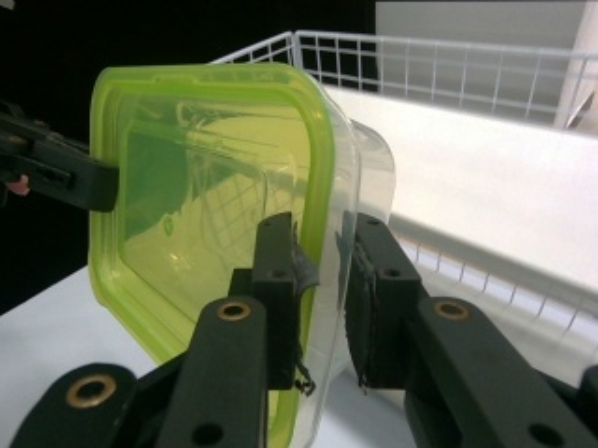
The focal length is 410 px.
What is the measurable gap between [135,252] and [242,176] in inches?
2.91

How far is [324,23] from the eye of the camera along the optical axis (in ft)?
4.86

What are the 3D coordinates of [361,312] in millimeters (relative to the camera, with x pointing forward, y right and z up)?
(84, 13, -18)

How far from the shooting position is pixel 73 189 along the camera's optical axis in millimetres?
181

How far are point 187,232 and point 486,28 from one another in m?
1.28

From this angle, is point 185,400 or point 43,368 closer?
point 185,400

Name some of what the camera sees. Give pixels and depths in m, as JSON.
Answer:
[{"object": "container", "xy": [206, 204], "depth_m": 0.174}]

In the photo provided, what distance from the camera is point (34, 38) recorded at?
86.6cm

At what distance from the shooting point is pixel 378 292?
7.5 centimetres

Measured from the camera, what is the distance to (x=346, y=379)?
0.38 m

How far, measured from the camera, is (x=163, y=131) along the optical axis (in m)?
0.17

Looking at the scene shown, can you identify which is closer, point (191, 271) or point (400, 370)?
point (400, 370)

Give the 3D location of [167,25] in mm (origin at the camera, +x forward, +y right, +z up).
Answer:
(1096, -362, 546)

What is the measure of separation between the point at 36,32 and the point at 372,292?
1.08 metres

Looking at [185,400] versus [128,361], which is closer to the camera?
[185,400]

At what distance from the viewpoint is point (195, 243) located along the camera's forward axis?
17.9 cm

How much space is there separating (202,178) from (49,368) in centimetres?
37.5

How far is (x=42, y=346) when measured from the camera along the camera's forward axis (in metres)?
0.44
